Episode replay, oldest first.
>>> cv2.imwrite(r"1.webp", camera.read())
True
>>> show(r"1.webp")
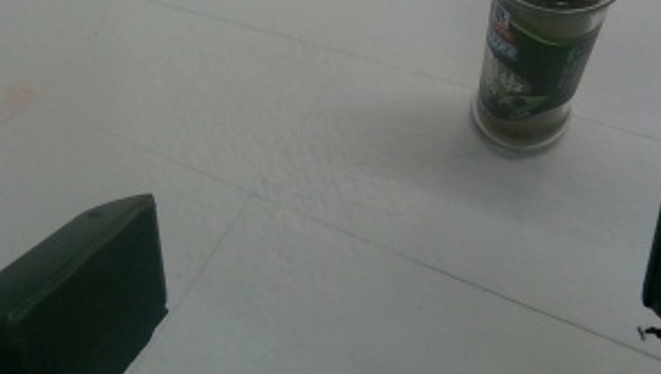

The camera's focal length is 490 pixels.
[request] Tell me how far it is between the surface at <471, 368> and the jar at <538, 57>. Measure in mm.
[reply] 109mm
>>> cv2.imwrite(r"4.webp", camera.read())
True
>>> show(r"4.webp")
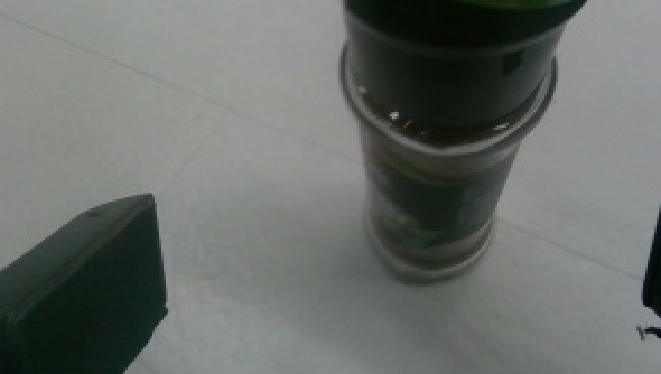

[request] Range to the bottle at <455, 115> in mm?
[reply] 81mm
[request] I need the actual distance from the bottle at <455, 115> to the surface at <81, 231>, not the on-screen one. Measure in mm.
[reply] 62mm
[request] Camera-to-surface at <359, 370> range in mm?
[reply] 144mm
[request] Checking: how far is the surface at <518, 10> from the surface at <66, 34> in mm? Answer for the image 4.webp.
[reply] 231mm
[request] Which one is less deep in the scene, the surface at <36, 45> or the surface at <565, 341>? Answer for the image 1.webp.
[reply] the surface at <565, 341>
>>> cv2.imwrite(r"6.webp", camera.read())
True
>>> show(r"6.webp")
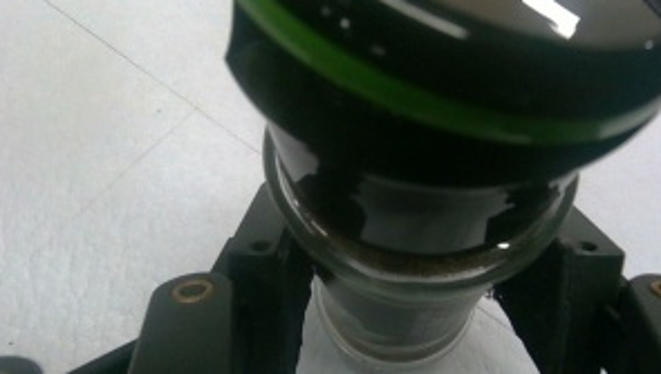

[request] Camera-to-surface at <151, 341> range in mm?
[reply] 58mm
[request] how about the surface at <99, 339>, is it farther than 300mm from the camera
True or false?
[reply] false
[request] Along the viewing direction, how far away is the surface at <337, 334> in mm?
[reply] 119mm
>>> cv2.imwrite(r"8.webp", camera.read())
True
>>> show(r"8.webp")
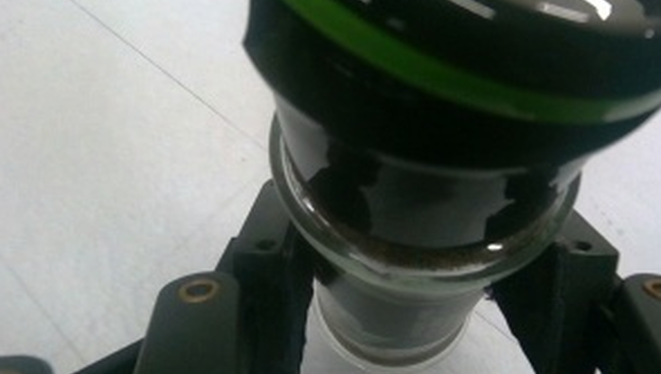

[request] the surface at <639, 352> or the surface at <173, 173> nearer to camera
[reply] the surface at <639, 352>
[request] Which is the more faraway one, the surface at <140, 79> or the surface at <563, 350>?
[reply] the surface at <140, 79>
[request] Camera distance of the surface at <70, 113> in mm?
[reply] 209mm
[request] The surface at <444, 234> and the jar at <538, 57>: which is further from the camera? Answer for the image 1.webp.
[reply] the surface at <444, 234>
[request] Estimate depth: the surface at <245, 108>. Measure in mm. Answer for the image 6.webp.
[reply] 168mm
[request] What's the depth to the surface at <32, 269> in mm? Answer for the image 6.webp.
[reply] 147mm
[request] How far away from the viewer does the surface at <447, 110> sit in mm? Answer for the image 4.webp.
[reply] 80mm
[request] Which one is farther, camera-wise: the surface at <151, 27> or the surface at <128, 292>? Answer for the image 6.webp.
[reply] the surface at <151, 27>
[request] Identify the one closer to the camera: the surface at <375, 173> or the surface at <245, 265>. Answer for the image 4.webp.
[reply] the surface at <375, 173>
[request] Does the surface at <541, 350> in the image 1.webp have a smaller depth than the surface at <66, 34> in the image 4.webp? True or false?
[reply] true
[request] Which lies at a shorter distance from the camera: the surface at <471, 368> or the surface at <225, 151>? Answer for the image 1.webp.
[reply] the surface at <471, 368>
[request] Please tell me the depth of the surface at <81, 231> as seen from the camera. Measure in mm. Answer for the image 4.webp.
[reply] 77mm
